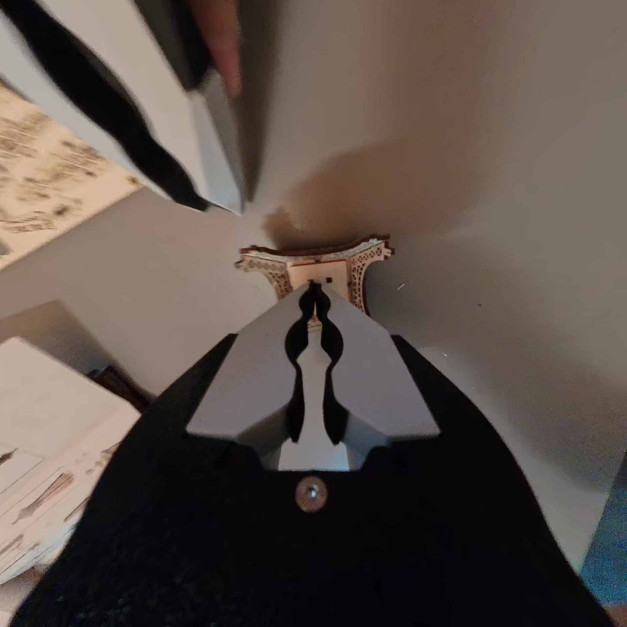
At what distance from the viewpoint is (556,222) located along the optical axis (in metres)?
0.137

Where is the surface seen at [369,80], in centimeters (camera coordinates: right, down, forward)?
(2.4, -10.0, 11.4)

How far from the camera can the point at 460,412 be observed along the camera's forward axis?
0.229 feet

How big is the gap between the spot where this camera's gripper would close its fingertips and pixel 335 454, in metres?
0.190

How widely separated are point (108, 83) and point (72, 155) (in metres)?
0.065

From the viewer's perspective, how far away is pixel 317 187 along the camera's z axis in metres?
0.137

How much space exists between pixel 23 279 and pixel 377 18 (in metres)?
0.251

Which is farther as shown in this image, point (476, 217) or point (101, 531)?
point (476, 217)

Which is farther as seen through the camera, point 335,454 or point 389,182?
point 335,454

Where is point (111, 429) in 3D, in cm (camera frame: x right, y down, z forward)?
(-16.2, 9.3, 21.1)

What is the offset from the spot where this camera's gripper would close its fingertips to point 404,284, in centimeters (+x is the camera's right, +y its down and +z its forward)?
(5.6, -0.3, 0.9)

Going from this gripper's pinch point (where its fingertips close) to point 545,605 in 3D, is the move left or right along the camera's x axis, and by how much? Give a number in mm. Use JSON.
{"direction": "right", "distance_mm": 34}

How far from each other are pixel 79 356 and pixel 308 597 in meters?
0.254

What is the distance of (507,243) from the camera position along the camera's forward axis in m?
0.144

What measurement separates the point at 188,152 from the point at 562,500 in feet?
1.432

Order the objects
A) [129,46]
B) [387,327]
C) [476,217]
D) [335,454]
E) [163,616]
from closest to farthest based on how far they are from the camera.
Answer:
[163,616] < [129,46] < [476,217] < [387,327] < [335,454]

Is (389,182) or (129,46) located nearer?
(129,46)

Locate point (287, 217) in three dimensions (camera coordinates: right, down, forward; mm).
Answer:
(-14, -53, 145)

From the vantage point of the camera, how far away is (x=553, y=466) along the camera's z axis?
24.6 centimetres

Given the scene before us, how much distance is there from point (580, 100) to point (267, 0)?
5.34 inches

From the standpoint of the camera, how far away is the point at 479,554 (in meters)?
0.043

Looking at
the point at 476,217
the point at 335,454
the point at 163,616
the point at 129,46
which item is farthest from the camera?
the point at 335,454

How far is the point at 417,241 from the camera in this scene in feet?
0.483

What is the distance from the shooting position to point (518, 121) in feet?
0.384

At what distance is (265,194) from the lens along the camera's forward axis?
140 mm

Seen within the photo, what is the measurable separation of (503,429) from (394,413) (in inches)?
8.69

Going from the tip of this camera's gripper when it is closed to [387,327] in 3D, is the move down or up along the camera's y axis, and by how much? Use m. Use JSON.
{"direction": "down", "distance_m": 0.024}
